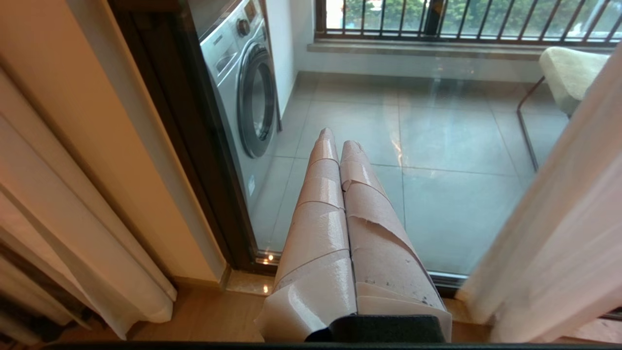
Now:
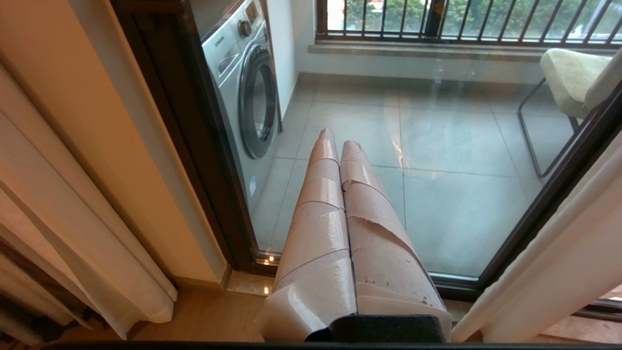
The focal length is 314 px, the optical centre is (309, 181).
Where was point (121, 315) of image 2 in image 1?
[120, 315]
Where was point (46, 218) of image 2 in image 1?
[44, 218]
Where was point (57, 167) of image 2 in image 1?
[55, 168]
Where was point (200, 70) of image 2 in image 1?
[198, 69]
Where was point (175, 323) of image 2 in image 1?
[174, 323]
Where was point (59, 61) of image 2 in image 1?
[56, 60]
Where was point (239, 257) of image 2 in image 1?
[239, 257]
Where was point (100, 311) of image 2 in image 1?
[99, 311]
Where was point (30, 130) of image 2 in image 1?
[28, 130]
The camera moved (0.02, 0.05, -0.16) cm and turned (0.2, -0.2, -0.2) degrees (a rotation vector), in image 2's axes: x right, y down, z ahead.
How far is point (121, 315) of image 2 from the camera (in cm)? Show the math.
Same point in image 1: (120, 315)
Lens distortion: small
Corrected for the turn = (120, 315) rotated by (-0.2, 0.2, 0.2) degrees = (121, 315)
Disparity in x = 121 - 121 = 0 px, too small to triangulate
Estimated depth ≈ 104.9 cm
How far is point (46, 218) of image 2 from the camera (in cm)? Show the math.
Same point in image 1: (44, 218)
Lens distortion: small
Corrected for the turn = (44, 218) rotated by (-0.2, 0.2, 0.2) degrees = (46, 218)
Disparity in x = 46 - 46 = 0 px, too small to triangulate
Estimated depth ≈ 63.5 cm
